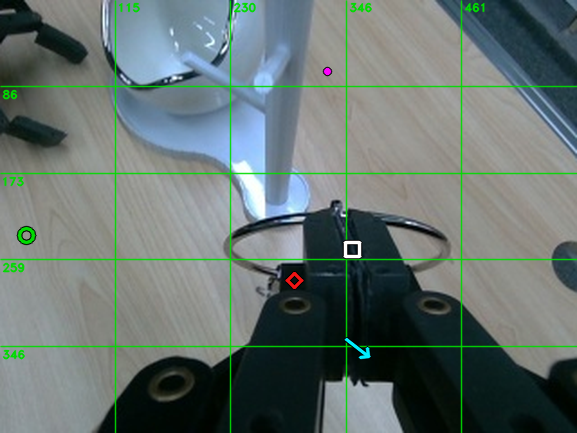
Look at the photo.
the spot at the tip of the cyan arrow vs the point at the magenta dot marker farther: point at the magenta dot marker
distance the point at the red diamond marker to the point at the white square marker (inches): 0.6
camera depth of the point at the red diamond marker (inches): 3.6
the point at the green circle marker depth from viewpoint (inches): 13.2
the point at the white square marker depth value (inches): 3.7
